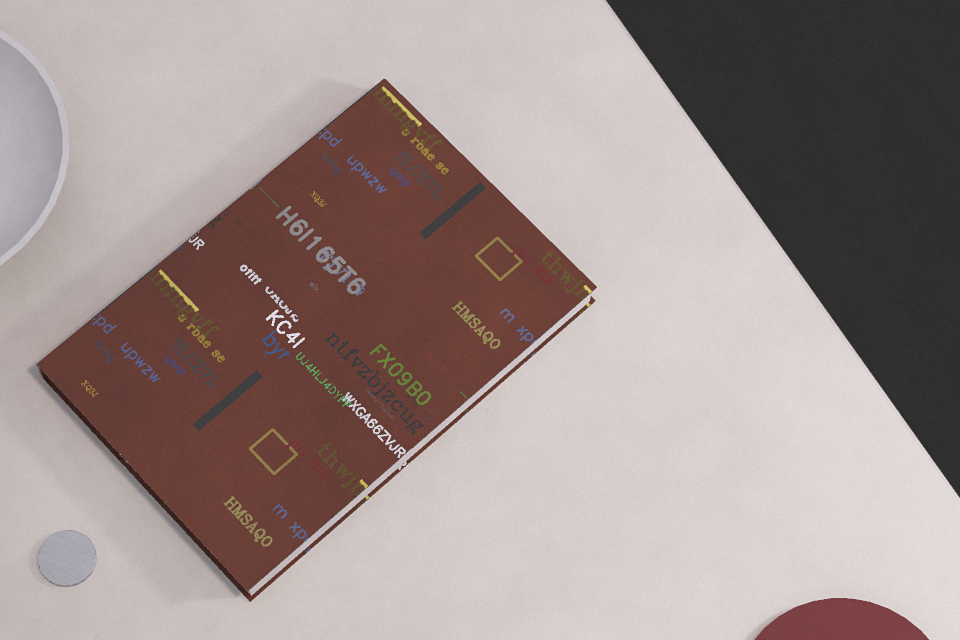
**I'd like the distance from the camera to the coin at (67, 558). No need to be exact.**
1168 mm

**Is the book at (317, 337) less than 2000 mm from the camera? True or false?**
true

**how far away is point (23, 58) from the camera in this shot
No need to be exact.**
1222 mm

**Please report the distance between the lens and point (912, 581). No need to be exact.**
1168 mm

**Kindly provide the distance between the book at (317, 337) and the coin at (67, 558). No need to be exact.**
140 mm

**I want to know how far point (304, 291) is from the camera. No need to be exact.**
1197 mm

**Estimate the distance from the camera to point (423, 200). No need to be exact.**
1213 mm

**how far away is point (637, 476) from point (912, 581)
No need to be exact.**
123 mm

